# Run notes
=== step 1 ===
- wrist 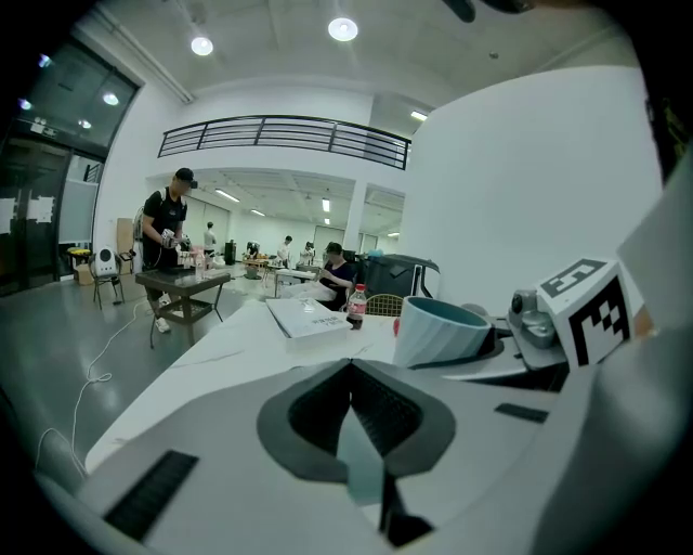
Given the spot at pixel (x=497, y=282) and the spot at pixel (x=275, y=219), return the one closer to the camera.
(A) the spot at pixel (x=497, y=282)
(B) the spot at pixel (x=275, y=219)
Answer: A
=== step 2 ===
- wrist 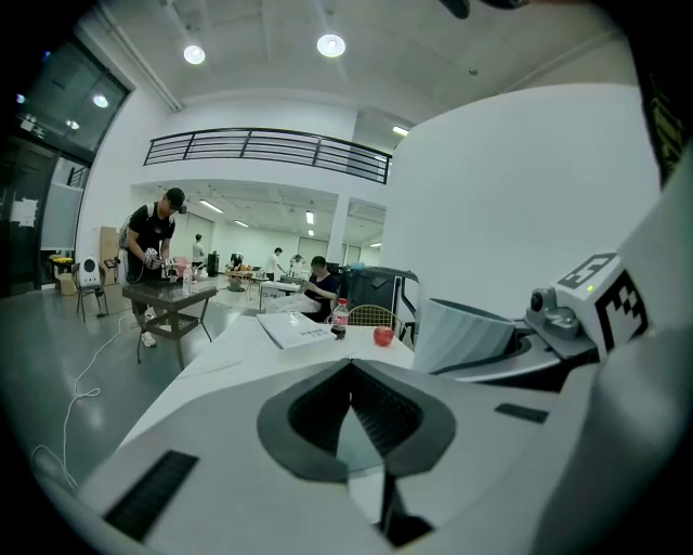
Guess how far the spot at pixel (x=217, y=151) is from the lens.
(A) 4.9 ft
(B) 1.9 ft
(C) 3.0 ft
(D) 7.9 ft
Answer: D
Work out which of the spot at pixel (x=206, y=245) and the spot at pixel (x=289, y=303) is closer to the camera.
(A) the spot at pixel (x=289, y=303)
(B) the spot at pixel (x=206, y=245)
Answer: A
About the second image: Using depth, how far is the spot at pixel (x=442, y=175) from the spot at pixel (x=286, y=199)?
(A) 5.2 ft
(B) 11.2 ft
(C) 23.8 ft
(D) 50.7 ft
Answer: B
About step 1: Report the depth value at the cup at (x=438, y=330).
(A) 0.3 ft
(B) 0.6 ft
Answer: A
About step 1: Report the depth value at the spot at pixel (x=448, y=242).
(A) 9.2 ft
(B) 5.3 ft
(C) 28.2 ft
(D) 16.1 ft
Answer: B
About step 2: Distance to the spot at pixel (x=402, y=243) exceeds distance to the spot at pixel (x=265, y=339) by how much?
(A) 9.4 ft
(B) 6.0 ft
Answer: B
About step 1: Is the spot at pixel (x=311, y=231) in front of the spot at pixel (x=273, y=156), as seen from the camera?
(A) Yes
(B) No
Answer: B
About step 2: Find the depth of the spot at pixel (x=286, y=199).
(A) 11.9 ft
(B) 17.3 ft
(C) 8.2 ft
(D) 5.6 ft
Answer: A
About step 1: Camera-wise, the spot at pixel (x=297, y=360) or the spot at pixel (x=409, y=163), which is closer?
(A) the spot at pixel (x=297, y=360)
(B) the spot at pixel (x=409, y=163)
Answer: A
